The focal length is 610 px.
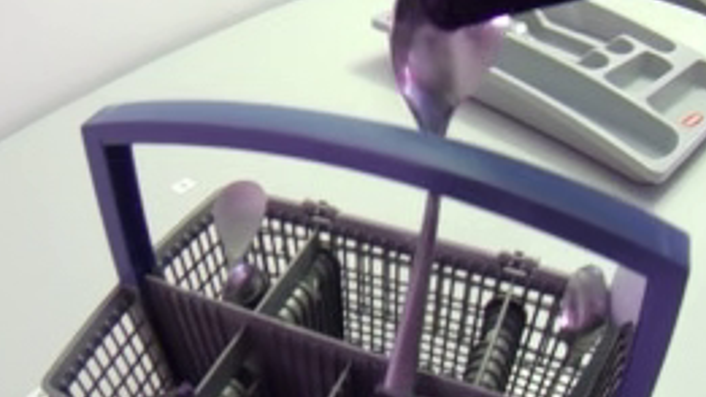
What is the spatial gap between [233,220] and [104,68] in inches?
20.04

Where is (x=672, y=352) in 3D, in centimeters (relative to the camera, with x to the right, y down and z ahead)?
(21.7, 9.7, 36.4)

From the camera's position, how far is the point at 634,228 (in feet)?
0.482

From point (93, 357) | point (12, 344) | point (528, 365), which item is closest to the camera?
point (93, 357)

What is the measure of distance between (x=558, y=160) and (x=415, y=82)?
0.375m

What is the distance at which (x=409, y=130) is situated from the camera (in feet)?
0.566

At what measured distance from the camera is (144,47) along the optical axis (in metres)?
0.749

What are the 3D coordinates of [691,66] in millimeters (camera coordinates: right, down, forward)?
(394, -159, 625)

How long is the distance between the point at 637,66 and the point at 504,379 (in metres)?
0.498

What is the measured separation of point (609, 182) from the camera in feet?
1.681

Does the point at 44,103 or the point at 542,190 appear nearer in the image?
the point at 542,190

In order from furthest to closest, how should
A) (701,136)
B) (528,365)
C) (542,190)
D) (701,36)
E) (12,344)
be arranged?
(701,36)
(701,136)
(12,344)
(528,365)
(542,190)

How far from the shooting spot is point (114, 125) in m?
0.205

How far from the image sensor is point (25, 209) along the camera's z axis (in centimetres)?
51.3

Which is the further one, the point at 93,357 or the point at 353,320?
the point at 353,320

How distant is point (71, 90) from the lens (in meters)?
0.690

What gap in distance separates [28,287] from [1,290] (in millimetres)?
26

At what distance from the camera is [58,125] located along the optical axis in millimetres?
634

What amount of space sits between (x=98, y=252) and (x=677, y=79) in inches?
24.07

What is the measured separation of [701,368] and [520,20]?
20.60 inches

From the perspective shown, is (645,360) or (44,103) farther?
(44,103)

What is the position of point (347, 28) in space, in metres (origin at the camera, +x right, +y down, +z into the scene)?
(-0.004, -0.226, 0.791)

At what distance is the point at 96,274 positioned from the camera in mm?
442
